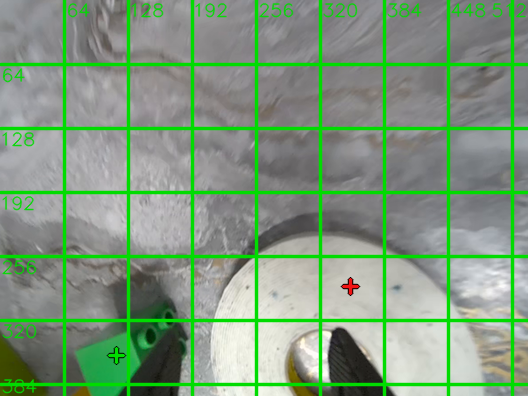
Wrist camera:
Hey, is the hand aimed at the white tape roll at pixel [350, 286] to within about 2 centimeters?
no
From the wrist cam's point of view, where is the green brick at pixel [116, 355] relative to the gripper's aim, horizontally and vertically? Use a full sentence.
Lining up the fingers on the green brick at pixel [116, 355] means moving them 7.0 centimeters to the left and 5.1 centimeters down.
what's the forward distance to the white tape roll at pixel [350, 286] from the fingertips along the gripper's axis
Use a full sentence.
The forward distance from the fingertips along the gripper's pointing direction to the white tape roll at pixel [350, 286] is 3.5 centimeters.
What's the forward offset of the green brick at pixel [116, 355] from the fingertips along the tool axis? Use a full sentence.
Counting only the direction the gripper points, the green brick at pixel [116, 355] is ahead of the jaw tips by 3.2 centimeters.
